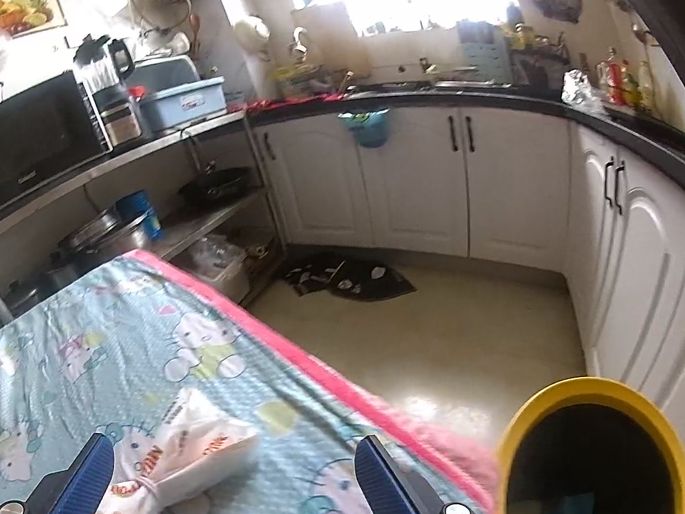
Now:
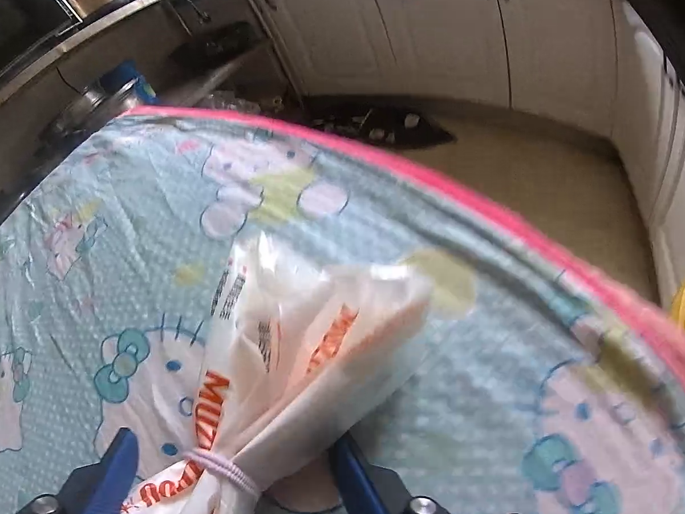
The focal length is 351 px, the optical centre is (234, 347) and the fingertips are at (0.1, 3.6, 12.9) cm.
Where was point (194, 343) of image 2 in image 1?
[148, 436]
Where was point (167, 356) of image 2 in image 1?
[132, 440]
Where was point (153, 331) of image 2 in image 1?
[126, 426]
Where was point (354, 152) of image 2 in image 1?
[259, 336]
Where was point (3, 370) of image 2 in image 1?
[19, 431]
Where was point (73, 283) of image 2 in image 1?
[80, 388]
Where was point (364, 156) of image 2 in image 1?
[263, 340]
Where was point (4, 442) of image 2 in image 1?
[15, 475]
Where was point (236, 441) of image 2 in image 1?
[159, 477]
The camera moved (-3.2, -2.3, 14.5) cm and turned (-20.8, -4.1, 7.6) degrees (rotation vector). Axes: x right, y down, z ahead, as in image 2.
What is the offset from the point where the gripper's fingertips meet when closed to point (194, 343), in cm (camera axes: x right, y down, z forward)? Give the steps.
Same point in image 1: (148, 436)
Lens distortion: too large to triangulate
Depth by eye ≈ 16.6 cm
Right of the camera = (x − centre x) × depth ÷ focal length = (194 − 234) × 16.6 ÷ 351 = -1.9 cm
Down from the camera = (y − centre y) × depth ÷ focal length = (343 − 347) × 16.6 ÷ 351 = -0.2 cm
From the fingertips = (right, down, depth) − fingertips = (-1.9, -0.2, 16.6) − (0.1, 3.6, 12.9) = (-2.0, -3.8, 3.7) cm
Between the fingers? no
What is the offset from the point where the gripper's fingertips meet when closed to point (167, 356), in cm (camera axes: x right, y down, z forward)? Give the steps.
Same point in image 1: (132, 440)
Lens distortion: too large to triangulate
Depth by eye ≈ 17.0 cm
Right of the camera = (x − centre x) × depth ÷ focal length = (167 − 234) × 17.0 ÷ 351 = -3.2 cm
Down from the camera = (y − centre y) × depth ÷ focal length = (356 − 347) × 17.0 ÷ 351 = 0.4 cm
From the fingertips = (right, down, depth) − fingertips = (-3.2, 0.4, 17.0) − (0.1, 3.6, 12.9) = (-3.3, -3.2, 4.1) cm
Between the fingers? no
